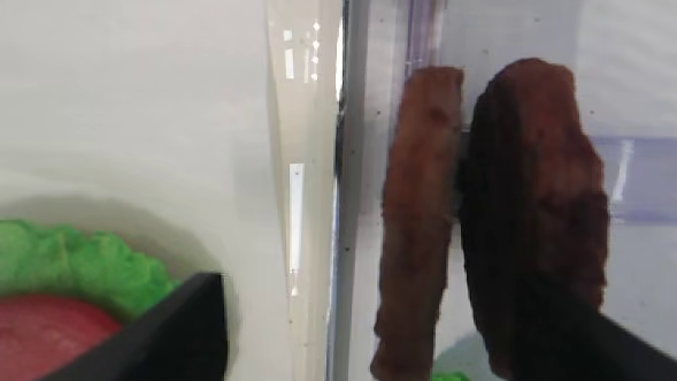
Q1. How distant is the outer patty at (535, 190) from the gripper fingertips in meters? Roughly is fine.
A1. ~0.04 m

